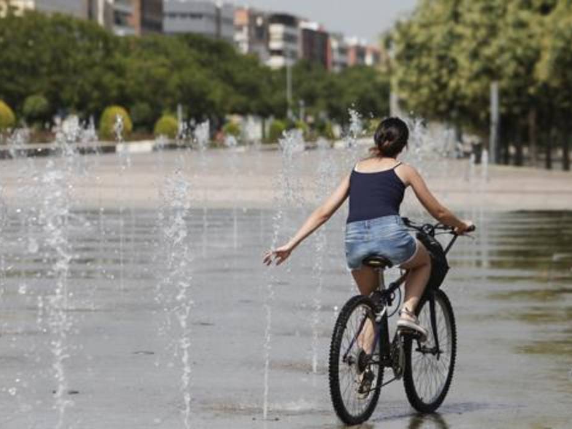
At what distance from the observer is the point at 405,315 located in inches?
406

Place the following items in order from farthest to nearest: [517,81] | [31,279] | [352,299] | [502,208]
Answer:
[517,81] → [502,208] → [31,279] → [352,299]

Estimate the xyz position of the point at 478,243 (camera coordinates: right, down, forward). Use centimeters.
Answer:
(229, 35, 2647)

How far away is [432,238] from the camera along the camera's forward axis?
1049 centimetres

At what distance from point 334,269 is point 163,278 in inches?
79.0

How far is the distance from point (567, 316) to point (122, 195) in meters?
26.7

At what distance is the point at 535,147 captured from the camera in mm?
78796

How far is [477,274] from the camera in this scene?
2091cm

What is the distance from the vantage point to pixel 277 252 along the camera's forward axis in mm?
10141

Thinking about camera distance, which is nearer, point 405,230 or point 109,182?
point 405,230

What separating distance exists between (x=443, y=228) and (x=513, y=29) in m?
62.0

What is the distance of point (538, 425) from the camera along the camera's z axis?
33.5 feet

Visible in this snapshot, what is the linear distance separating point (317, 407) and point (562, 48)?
48.0m

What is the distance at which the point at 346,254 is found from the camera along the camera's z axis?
10.2 metres

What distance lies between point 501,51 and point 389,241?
214 ft

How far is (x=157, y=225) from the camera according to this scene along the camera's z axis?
30.5 metres

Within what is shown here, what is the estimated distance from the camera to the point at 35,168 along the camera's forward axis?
6298 cm

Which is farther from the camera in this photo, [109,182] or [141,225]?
[109,182]

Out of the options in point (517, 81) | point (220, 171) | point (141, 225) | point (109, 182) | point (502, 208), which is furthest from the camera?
point (517, 81)

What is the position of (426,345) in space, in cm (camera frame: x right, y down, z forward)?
(68, 63, 1076)

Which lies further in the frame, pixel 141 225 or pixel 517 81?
pixel 517 81

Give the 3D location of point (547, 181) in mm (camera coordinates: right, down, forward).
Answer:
(6479, -829, 55298)

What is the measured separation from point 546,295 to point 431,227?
7.92 meters
